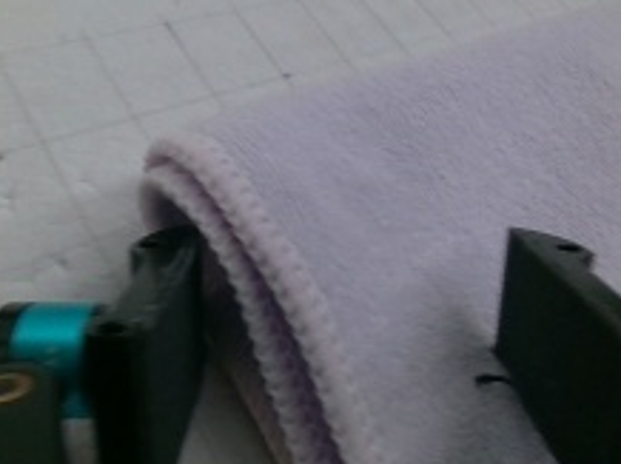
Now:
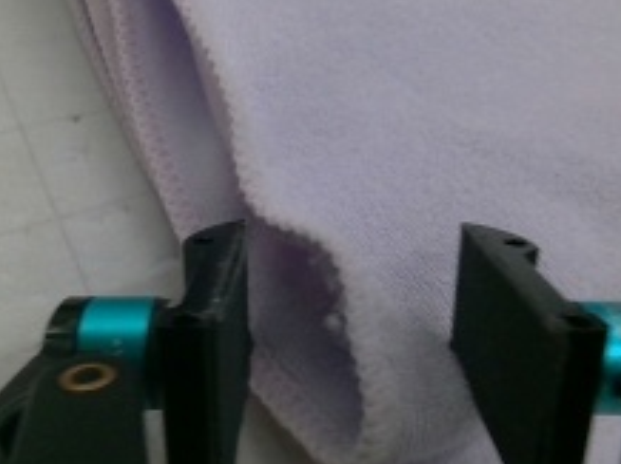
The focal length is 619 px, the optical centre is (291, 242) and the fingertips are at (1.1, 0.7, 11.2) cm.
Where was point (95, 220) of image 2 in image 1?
[25, 280]
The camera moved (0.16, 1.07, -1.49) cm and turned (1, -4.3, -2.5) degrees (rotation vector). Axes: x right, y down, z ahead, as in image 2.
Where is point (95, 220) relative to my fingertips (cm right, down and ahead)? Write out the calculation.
In image 1: (25, 280)
Lens distortion: small
With the camera's turn undone = (25, 280) rotated by (-1, 4.3, 2.5) degrees = (77, 279)
Shift in y = 279 − 220 = 59 px
Pixels from centre = 279 − 242 = 37 px
Depth = (focal length × move down − pixels from centre × move ahead) ÷ shift = (619 × 1.07 − 37 × (-1.49)) ÷ 59 = (662.33 − (-55.13)) ÷ 59 = 717.46 ÷ 59 = 12.2 cm
Right of the camera = (x − centre x) × depth ÷ focal length = (95 − 291) × 12.2 ÷ 619 = -3.9 cm
Down from the camera = (y − centre y) × depth ÷ focal length = (220 − 242) × 12.2 ÷ 619 = -0.4 cm
Offset = (right, down, depth) − fingertips = (-3.9, -0.4, 12.2) − (1.1, 0.7, 11.2) = (-5.0, -1.1, 1.0) cm
Between the fingers? maybe
